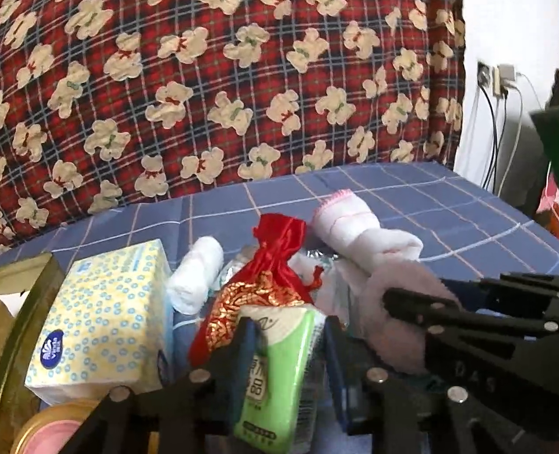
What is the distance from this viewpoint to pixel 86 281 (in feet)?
0.516

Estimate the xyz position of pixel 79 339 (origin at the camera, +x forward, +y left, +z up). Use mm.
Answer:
(113, 117, -60)

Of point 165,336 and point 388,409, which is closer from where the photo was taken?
point 388,409

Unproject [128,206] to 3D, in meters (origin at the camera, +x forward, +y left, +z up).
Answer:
(0.395, 0.250, 0.039)

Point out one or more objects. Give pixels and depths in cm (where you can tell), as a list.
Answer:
- tin (10, 307)
- tissue box (103, 316): 12.8 cm
- green tissue pack (278, 378): 9.5 cm
- pouch (268, 281): 15.7 cm

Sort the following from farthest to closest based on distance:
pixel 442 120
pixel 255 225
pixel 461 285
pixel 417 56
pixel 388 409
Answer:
1. pixel 442 120
2. pixel 417 56
3. pixel 255 225
4. pixel 461 285
5. pixel 388 409

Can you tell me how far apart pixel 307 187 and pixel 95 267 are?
12.75 inches

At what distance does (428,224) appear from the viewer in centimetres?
31.0

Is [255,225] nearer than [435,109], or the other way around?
[255,225]

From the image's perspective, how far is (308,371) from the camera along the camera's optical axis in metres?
0.098

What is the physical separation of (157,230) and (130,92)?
211 millimetres

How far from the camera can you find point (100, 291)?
5.78 inches

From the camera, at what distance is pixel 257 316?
12.0 cm

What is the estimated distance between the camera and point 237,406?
6.9 centimetres

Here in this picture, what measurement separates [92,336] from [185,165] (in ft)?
1.135

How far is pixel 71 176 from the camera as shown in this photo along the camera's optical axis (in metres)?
0.334

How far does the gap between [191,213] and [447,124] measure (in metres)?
0.556

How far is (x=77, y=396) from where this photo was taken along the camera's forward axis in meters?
0.091
